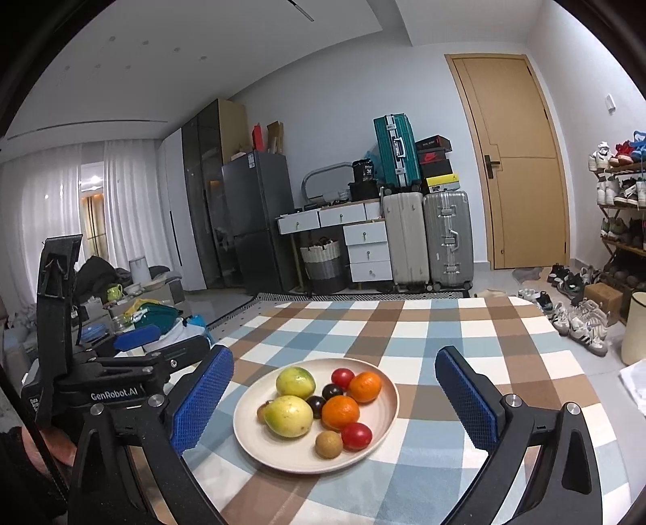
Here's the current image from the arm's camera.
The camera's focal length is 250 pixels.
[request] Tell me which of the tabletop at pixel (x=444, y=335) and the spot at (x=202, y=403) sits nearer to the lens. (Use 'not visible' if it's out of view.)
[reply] The spot at (x=202, y=403), it seems.
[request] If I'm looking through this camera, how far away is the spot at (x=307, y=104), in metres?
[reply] Around 2.78 metres.
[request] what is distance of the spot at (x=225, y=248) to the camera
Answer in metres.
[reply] Close to 3.43 metres.
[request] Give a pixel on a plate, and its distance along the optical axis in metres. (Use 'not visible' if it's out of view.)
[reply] (x=250, y=438), 0.25 metres
